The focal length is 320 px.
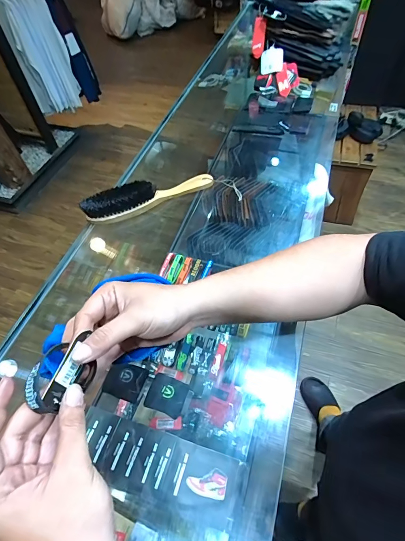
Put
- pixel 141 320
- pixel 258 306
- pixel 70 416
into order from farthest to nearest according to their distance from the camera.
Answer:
pixel 258 306 > pixel 141 320 > pixel 70 416

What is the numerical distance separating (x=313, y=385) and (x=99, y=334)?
1.476 meters

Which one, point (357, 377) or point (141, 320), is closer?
point (141, 320)

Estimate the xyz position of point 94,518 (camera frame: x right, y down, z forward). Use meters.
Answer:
(-0.082, 0.190, 0.243)

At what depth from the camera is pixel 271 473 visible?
54.27 inches

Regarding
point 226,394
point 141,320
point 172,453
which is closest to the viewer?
point 141,320

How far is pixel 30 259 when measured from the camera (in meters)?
2.213

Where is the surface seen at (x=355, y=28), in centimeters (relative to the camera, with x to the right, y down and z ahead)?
(100.5, -158.1, 208.7)

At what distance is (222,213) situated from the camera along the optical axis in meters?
1.108

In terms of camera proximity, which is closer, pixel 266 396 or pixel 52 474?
pixel 52 474

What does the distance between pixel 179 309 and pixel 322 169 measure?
1562mm

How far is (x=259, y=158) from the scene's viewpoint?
1.501m

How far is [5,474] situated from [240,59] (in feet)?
6.811

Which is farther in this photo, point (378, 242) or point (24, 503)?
point (378, 242)

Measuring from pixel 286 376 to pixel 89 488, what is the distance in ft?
4.699

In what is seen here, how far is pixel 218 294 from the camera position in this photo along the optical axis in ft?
1.227

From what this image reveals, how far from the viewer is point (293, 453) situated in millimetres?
1433

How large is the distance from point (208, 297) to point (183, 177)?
2.453 meters

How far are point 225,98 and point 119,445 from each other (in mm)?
1455

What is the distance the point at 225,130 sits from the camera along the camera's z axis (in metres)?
1.600

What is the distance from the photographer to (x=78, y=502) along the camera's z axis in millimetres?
242

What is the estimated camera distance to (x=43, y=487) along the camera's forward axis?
0.246 m

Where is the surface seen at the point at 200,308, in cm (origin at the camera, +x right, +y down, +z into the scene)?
(-0.3, 4.4, 36.8)
